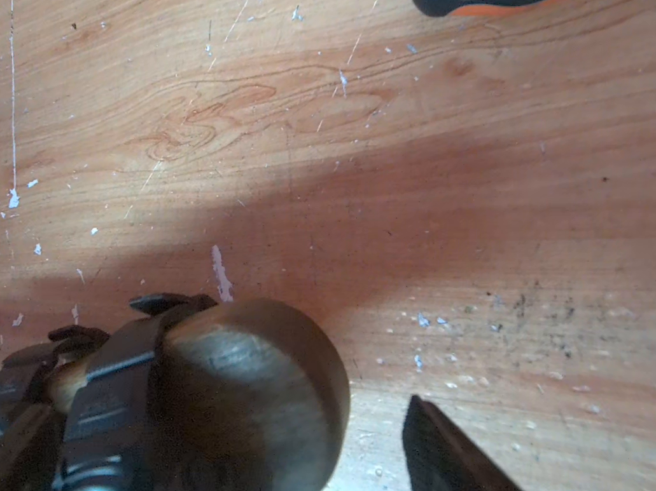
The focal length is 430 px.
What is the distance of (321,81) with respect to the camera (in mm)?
199

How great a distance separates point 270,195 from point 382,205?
5.3 centimetres

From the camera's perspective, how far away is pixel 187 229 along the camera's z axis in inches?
8.52

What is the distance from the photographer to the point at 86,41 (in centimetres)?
24.6

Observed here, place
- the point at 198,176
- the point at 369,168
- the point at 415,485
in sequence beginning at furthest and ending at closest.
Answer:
the point at 198,176 > the point at 369,168 > the point at 415,485

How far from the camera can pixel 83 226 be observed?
0.238 metres

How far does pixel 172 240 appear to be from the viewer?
219 millimetres

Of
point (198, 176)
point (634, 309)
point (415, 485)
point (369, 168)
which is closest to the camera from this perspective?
point (415, 485)

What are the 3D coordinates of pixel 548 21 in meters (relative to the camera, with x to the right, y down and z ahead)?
(0.082, -0.081, 0.175)

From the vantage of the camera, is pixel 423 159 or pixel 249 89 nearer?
pixel 423 159

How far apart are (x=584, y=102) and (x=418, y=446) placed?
131 mm

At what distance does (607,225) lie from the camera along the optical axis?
0.170 meters

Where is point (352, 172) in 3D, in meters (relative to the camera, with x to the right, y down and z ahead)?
(0.010, -0.031, 0.194)

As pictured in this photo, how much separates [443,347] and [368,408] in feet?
0.124

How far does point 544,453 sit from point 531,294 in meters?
0.049

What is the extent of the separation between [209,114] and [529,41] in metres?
0.144

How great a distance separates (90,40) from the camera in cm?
24.5

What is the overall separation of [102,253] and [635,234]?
240mm

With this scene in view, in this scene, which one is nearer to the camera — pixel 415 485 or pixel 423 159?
pixel 415 485

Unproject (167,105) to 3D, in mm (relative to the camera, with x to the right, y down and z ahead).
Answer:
(-91, -74, 224)

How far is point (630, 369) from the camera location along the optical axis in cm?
16.8

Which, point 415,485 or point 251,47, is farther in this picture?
point 251,47

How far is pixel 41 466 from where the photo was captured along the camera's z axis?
0.083 metres
